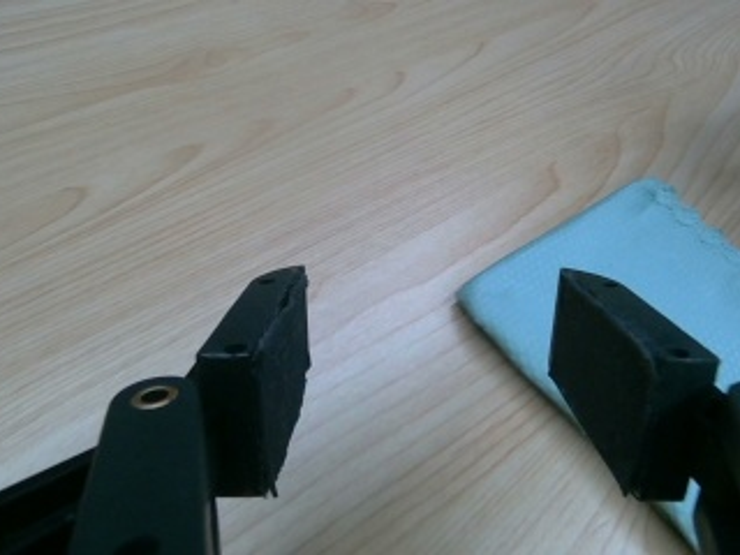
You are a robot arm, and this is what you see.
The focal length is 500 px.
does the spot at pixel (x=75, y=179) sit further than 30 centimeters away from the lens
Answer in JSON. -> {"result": false}
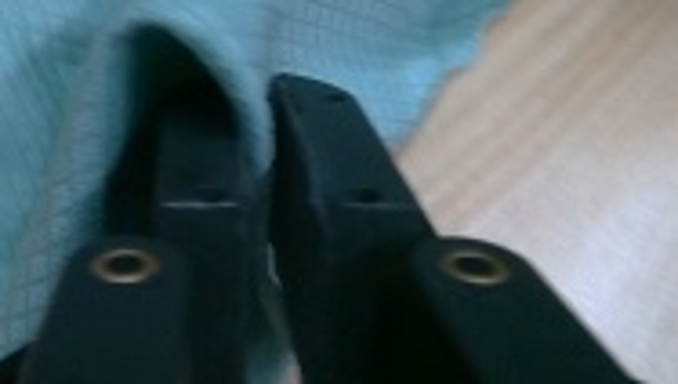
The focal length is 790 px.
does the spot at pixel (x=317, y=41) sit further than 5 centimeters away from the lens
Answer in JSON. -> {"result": true}
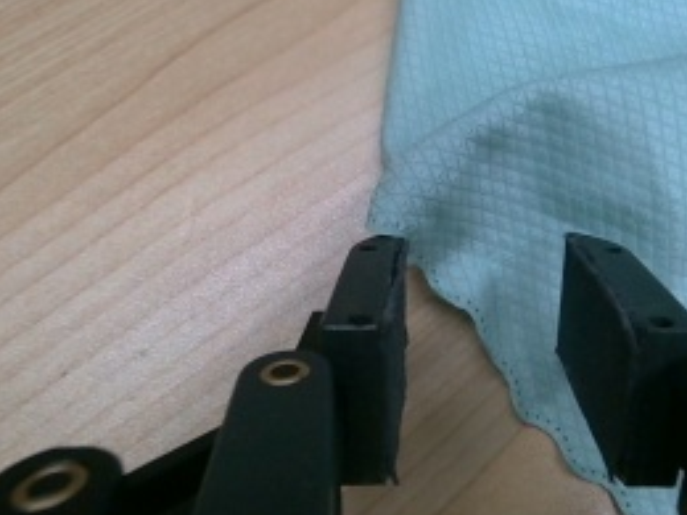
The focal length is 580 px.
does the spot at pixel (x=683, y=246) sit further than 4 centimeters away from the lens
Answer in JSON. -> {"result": true}
